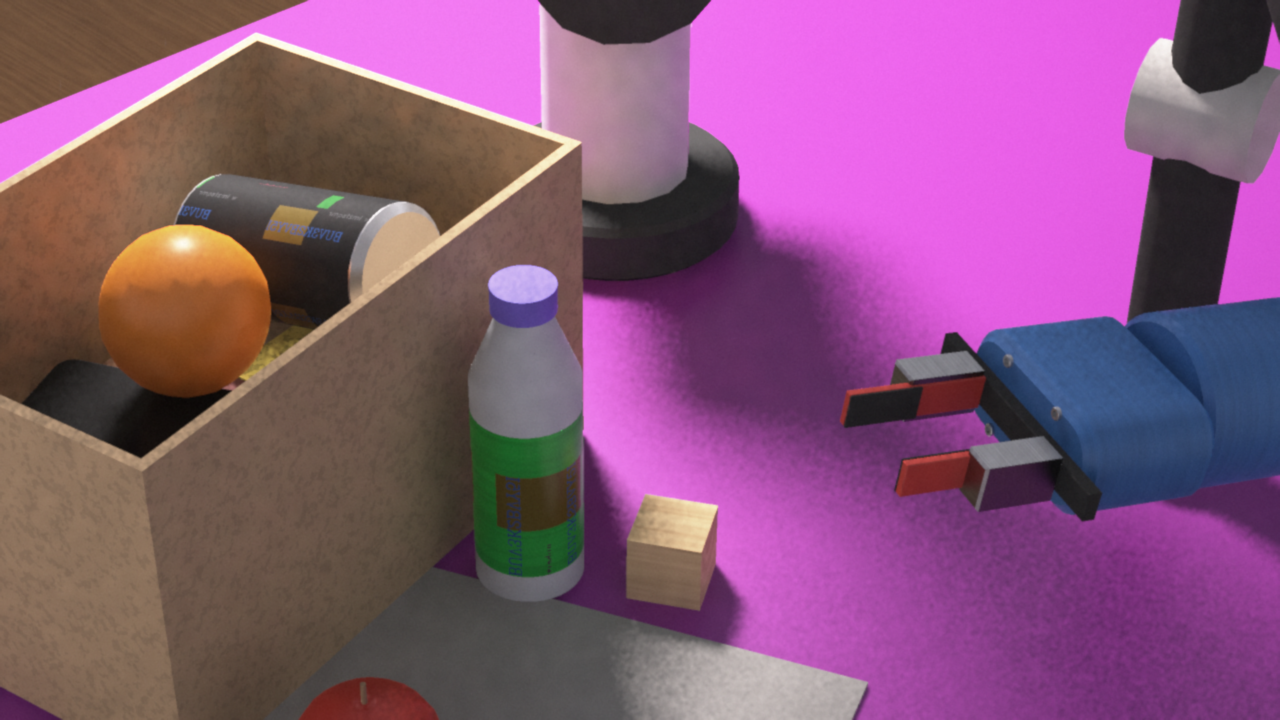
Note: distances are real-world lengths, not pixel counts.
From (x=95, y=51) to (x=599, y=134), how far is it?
2245 millimetres

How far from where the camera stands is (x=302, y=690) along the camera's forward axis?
1.026 meters

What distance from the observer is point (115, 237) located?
112.3 cm

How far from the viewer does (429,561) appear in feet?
3.582

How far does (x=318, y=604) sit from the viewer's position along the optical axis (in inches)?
40.14

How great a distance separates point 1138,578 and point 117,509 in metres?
0.485

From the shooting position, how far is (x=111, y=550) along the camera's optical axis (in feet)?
3.017

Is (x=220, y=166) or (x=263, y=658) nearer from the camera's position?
(x=263, y=658)

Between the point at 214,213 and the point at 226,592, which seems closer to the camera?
the point at 226,592

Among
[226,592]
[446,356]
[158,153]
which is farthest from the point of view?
[158,153]

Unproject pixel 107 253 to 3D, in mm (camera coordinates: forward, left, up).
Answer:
(1122, 259, 52)

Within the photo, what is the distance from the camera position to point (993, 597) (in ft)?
3.558

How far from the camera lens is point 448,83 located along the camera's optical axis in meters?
1.488

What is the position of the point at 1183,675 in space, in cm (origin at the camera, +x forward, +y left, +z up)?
(104.2, -24.6, -14.3)

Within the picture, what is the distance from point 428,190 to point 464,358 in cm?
12.8

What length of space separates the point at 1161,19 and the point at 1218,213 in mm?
518

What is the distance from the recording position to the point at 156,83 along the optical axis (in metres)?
1.485
